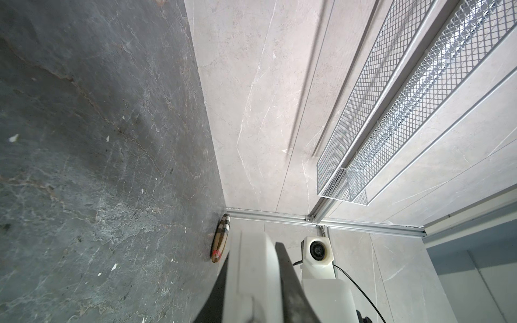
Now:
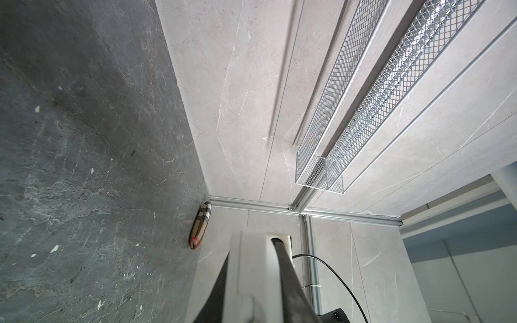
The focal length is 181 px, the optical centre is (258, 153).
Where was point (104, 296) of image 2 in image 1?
[146, 312]
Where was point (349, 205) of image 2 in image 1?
[369, 215]
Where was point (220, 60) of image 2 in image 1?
[245, 79]
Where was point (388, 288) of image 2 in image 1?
[416, 304]
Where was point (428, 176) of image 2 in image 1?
[454, 185]
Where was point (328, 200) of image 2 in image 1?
[347, 211]
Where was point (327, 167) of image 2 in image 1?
[348, 178]
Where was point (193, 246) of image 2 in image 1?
[214, 259]
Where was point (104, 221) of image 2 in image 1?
[149, 238]
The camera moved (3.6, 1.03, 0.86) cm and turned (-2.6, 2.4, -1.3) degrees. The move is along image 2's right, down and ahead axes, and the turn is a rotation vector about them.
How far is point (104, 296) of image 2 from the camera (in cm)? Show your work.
In image 1: (146, 312)
Lens distortion: small, but non-square pixels can throw off triangulation
Depth ≈ 22.8 cm
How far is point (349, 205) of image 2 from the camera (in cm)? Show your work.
In image 1: (369, 215)
Lens distortion: small
With the camera's turn undone = (369, 215) rotated by (2.6, -2.4, 1.3) degrees = (356, 207)
Shift in x = 356 - 349 = 7 px, too small to triangulate
Depth ≈ 83.4 cm
